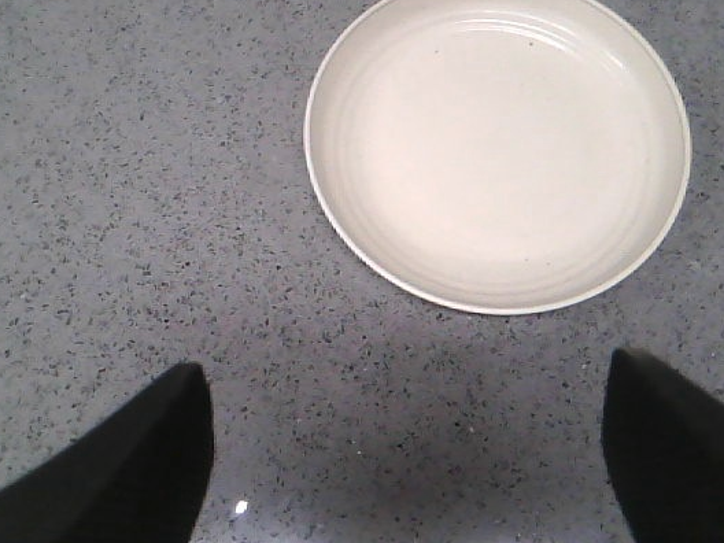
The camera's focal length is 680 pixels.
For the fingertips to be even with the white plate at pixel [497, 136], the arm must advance 258 mm.
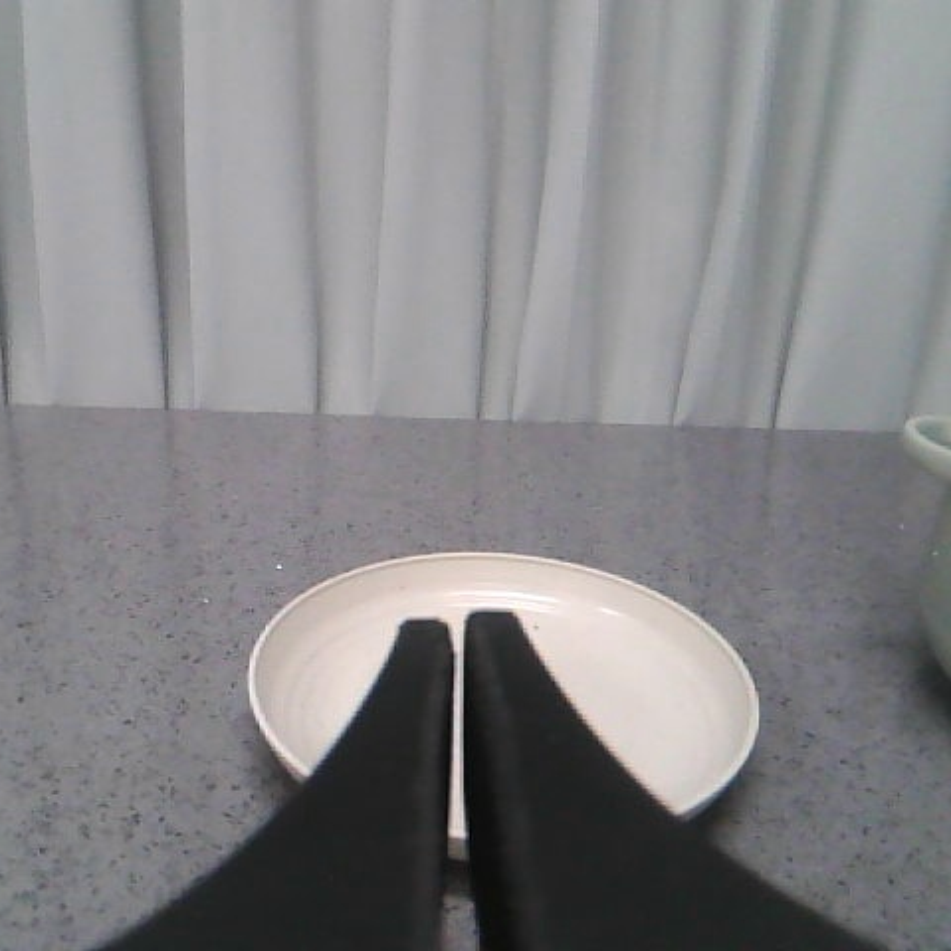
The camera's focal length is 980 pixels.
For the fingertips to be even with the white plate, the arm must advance 245 mm.
